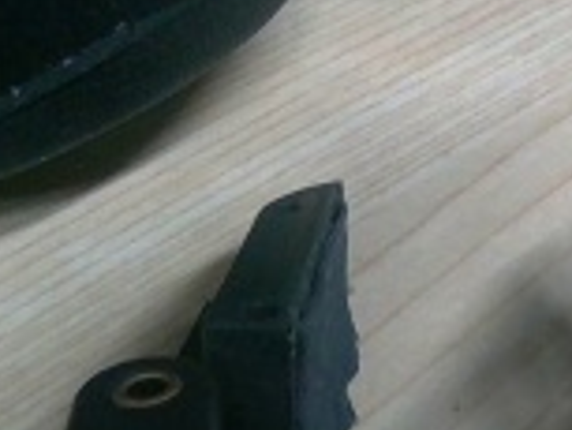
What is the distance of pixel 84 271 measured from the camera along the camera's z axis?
116 millimetres

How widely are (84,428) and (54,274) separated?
0.054 metres

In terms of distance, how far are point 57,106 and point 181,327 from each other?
33mm

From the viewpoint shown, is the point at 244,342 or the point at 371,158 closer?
the point at 244,342

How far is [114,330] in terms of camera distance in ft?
0.367

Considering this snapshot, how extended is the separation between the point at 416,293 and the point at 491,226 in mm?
16

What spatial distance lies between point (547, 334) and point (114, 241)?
0.062 m

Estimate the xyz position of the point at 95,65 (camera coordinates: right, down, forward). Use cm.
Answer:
(-2.0, -1.6, 9.4)

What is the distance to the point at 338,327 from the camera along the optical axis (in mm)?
85

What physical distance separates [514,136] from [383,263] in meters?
0.031

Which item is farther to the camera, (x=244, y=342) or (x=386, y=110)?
(x=386, y=110)

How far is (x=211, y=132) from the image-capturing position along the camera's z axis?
0.128 metres

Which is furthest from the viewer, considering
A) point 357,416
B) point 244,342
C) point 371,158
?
point 371,158

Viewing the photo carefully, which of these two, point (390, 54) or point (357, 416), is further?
point (390, 54)

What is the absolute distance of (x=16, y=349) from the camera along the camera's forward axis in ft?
0.364

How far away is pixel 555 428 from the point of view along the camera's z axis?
0.102 m

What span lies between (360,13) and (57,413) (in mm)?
79

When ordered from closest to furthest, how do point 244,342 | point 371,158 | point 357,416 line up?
point 244,342 < point 357,416 < point 371,158

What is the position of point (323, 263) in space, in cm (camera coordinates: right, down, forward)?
(0.4, 0.5, 8.2)

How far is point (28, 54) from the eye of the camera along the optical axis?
0.091 meters

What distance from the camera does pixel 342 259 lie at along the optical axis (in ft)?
0.299

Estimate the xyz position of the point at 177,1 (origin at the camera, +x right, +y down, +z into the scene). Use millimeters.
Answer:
(-12, -24, 96)

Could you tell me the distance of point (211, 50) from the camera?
0.104 meters
